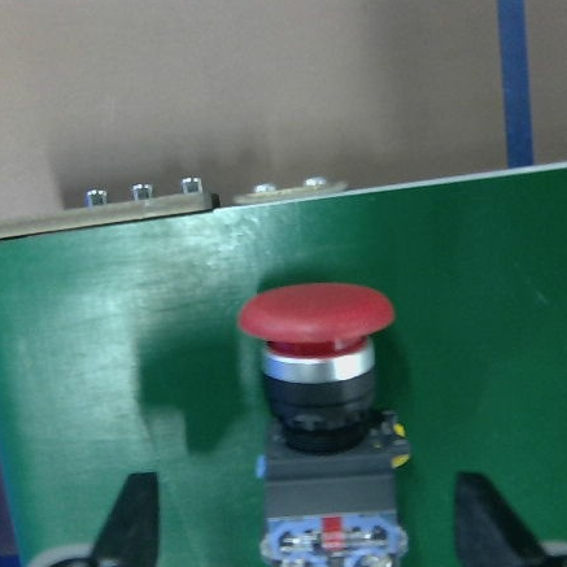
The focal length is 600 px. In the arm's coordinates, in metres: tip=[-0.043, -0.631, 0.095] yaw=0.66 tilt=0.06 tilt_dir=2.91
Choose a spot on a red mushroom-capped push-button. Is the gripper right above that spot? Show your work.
Red mushroom-capped push-button: at (313, 318)
Spot straight below the gripper: (313, 494)
Offset right in the picture ≈ 0.001 m
Offset up in the picture ≈ 0.046 m
Picture right, in the arm's axes = (cos(yaw), sin(yaw)) = (cos(0.66), sin(0.66)) = (0.790, 0.613)
Picture up, in the arm's axes = (-sin(yaw), cos(yaw)) = (-0.613, 0.790)
Move = offset right × picture right + offset up × picture up = 0.001 × (0.790, 0.613) + 0.046 × (-0.613, 0.790) = (-0.027, 0.037) m
Target = tip + move = (-0.043, -0.631) + (-0.027, 0.037) = (-0.070, -0.594) m
Distance to move = √((-0.027)² + 0.037²) = 0.046 m
Lined up (within 0.02 m)? 0.046 ≥ 0.02, so no
